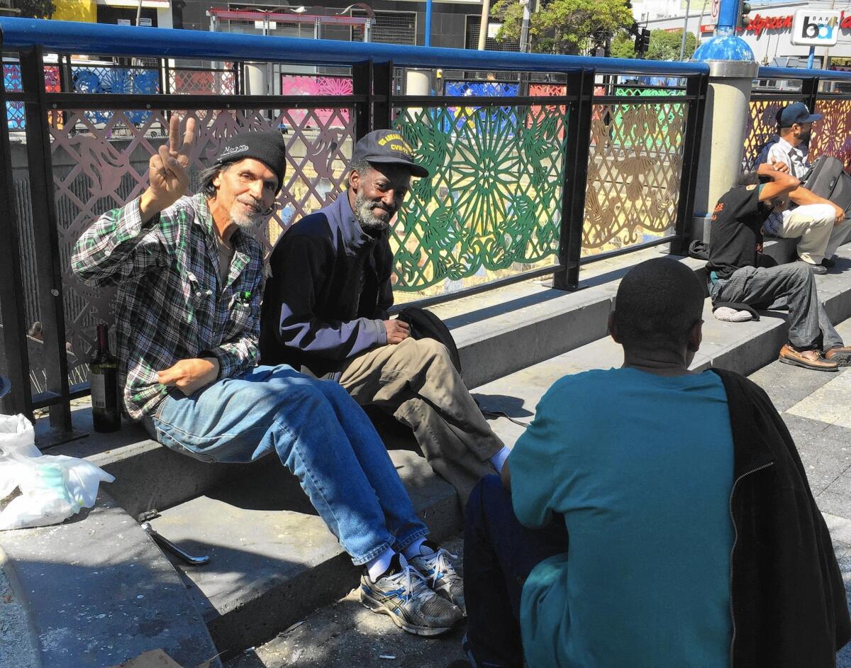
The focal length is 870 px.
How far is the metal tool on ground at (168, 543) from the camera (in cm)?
296.3
